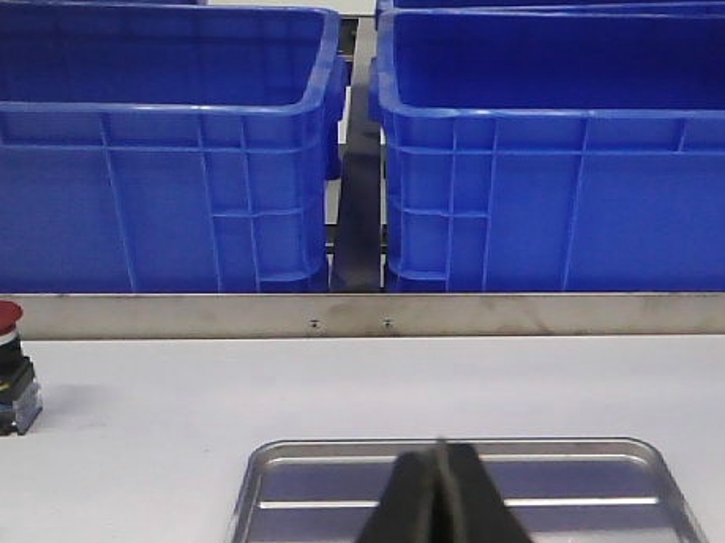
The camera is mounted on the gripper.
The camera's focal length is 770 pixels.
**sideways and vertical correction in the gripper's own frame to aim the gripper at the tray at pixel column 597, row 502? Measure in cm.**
Right by 9.0 centimeters, down by 17.8 centimeters

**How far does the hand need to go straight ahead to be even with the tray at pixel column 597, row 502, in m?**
0.250 meters

